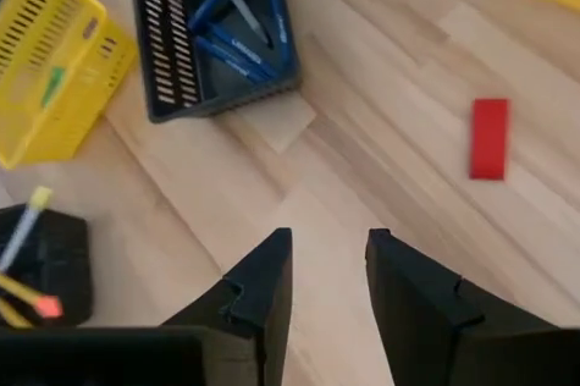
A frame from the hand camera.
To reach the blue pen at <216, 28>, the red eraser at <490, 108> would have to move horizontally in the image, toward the left.
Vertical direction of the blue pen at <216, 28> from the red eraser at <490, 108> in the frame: up
